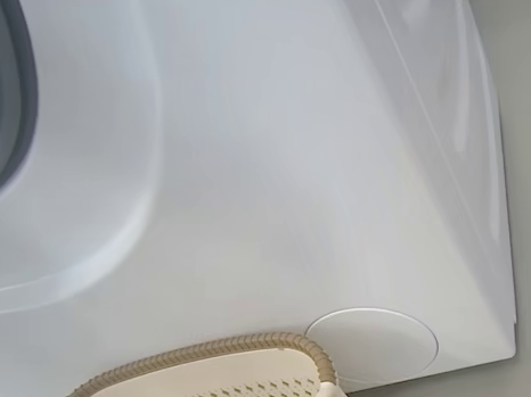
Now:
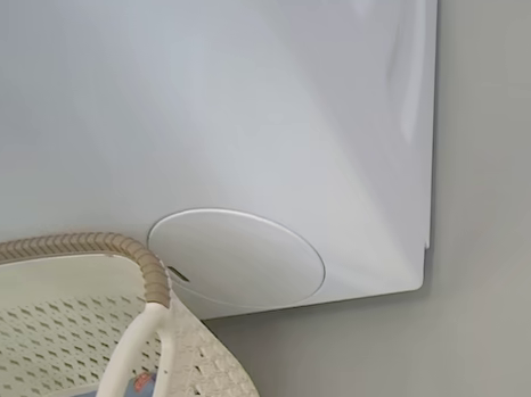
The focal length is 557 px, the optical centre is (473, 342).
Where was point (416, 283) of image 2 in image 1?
[510, 352]
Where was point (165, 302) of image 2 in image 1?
[333, 380]
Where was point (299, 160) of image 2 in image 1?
[426, 268]
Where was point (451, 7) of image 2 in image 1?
[511, 124]
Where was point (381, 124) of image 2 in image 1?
[479, 233]
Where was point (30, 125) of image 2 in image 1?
[236, 259]
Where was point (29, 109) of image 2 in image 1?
[238, 248]
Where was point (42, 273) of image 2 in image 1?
[223, 366]
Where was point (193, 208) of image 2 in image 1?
[342, 308]
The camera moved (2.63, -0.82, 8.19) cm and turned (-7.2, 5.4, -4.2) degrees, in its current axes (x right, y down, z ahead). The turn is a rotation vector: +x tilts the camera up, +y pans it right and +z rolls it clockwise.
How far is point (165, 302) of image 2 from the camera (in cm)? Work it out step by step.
Same point in image 1: (333, 380)
Lens distortion: small
Corrected for the turn = (333, 380) rotated by (7.2, -5.4, 4.2) degrees = (276, 297)
Parallax in x = 276 - 165 = 111 px
Pixels from centre = 276 - 473 = -197 px
Depth = (focal length * move right - pixels from centre * move ahead) / parallax = (557 * 2.63 - (-197) * 8.19) / 111 = (1464.91 - (-1613.43)) / 111 = 3078.34 / 111 = 27.7 cm
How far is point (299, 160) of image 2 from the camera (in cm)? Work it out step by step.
Same point in image 1: (426, 268)
Lens distortion: small
Corrected for the turn = (426, 268) rotated by (7.2, -5.4, 4.2) degrees = (379, 188)
Parallax in x = 379 - 299 = 80 px
Pixels from centre = 379 - 473 = -94 px
Depth = (focal length * move right - pixels from centre * move ahead) / parallax = (557 * 2.63 - (-94) * 8.19) / 80 = (1464.91 - (-769.86)) / 80 = 2234.77 / 80 = 27.9 cm
